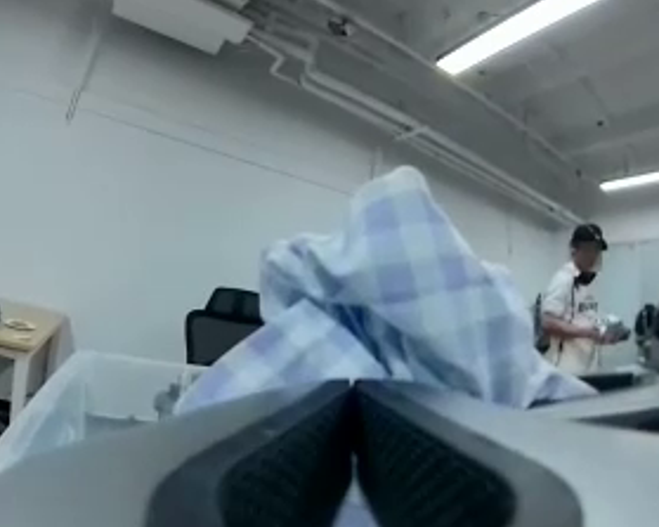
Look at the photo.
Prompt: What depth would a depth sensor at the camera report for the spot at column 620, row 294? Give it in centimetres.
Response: 416 centimeters

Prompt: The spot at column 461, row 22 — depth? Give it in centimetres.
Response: 252 centimeters

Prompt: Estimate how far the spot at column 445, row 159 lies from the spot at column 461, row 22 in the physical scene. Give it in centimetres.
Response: 138 centimeters

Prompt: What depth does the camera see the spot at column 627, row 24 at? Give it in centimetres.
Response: 206 centimeters

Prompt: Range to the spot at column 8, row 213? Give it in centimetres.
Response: 186 centimeters

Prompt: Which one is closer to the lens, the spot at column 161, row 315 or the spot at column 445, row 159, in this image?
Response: the spot at column 161, row 315

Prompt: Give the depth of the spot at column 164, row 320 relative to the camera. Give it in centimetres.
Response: 242 centimeters

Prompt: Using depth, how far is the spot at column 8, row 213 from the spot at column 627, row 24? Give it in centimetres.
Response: 500 centimeters

